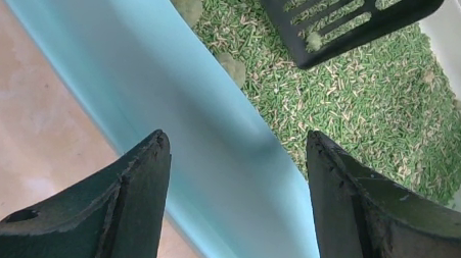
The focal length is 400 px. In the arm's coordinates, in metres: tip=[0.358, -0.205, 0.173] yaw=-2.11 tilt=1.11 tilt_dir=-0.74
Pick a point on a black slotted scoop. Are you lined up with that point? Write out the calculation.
Black slotted scoop: pixel (329, 2)
Spot straight below the gripper: (238, 141)
Offset right in the image: about 0.101 m
Offset up in the image: about 0.107 m
Image right, in the arm's axes = (cos(yaw), sin(yaw)) = (cos(-2.11), sin(-2.11)) = (-0.513, -0.858)
Image up, in the arm's axes = (-sin(yaw), cos(yaw)) = (0.858, -0.513)
Move = offset right * image right + offset up * image up = 0.101 * (-0.513, -0.858) + 0.107 * (0.858, -0.513) = (0.040, -0.142) m
Goal = tip + move = (0.358, -0.205) + (0.040, -0.142) = (0.398, -0.347) m
Distance to move = sqrt(0.040^2 + (-0.142)^2) = 0.148 m
Lined up (within 0.02 m)? 0.148 >= 0.02, so no
